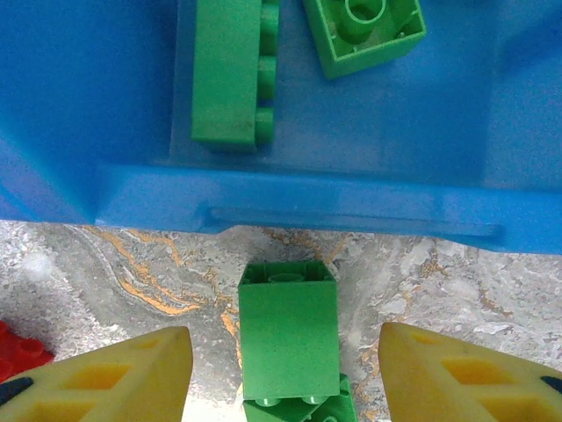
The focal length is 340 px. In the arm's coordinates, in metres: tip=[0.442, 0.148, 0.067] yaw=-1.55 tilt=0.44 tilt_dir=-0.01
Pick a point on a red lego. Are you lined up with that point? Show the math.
Red lego: at (22, 355)
Where the gripper would land: (284, 322)
Error right in the image ~ -0.098 m
Error up in the image ~ -0.017 m
Image right, in the arm's axes = (cos(yaw), sin(yaw)) = (cos(-1.55), sin(-1.55)) = (0.021, -1.000)
Image up, in the arm's axes = (-sin(yaw), cos(yaw)) = (1.000, 0.021)
Move = error right * image right + error up * image up = -0.098 * (0.021, -1.000) + (-0.017) * (1.000, 0.021) = (-0.019, 0.098) m
New position = tip + move = (0.442, 0.148) + (-0.019, 0.098) = (0.423, 0.246) m
Length of the move = sqrt((-0.019)**2 + 0.098**2) = 0.100 m
Lined up (within 0.02 m)? 0.100 >= 0.02, so no
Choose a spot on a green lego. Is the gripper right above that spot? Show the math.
Green lego: at (290, 343)
Where the gripper would land: (284, 322)
Error right in the image ~ 0.002 m
Error up in the image ~ -0.007 m
Image right, in the arm's axes = (cos(yaw), sin(yaw)) = (cos(-1.55), sin(-1.55)) = (0.021, -1.000)
Image up, in the arm's axes = (-sin(yaw), cos(yaw)) = (1.000, 0.021)
Move = error right * image right + error up * image up = 0.002 * (0.021, -1.000) + (-0.007) * (1.000, 0.021) = (-0.007, -0.002) m
New position = tip + move = (0.442, 0.148) + (-0.007, -0.002) = (0.435, 0.146) m
Length of the move = sqrt((-0.007)**2 + (-0.002)**2) = 0.007 m
Lined up (within 0.02 m)? 0.007 < 0.02, so yes
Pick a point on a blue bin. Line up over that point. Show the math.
Blue bin: at (437, 141)
Where the gripper would land: (284, 322)
Error right in the image ~ 0.062 m
Error up in the image ~ 0.063 m
Image right, in the arm's axes = (cos(yaw), sin(yaw)) = (cos(-1.55), sin(-1.55)) = (0.021, -1.000)
Image up, in the arm's axes = (-sin(yaw), cos(yaw)) = (1.000, 0.021)
Move = error right * image right + error up * image up = 0.062 * (0.021, -1.000) + 0.063 * (1.000, 0.021) = (0.064, -0.061) m
New position = tip + move = (0.442, 0.148) + (0.064, -0.061) = (0.506, 0.087) m
Length of the move = sqrt(0.064**2 + (-0.061)**2) = 0.088 m
Lined up to begin with (within 0.02 m)? 0.088 >= 0.02, so no
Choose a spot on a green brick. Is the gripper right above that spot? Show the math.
Green brick: at (234, 66)
Where the gripper would land: (284, 322)
Error right in the image ~ -0.013 m
Error up in the image ~ 0.079 m
Image right, in the arm's axes = (cos(yaw), sin(yaw)) = (cos(-1.55), sin(-1.55)) = (0.021, -1.000)
Image up, in the arm's axes = (-sin(yaw), cos(yaw)) = (1.000, 0.021)
Move = error right * image right + error up * image up = -0.013 * (0.021, -1.000) + 0.079 * (1.000, 0.021) = (0.079, 0.015) m
New position = tip + move = (0.442, 0.148) + (0.079, 0.015) = (0.521, 0.163) m
Length of the move = sqrt(0.079**2 + 0.015**2) = 0.080 m
Lined up (within 0.02 m)? 0.080 >= 0.02, so no
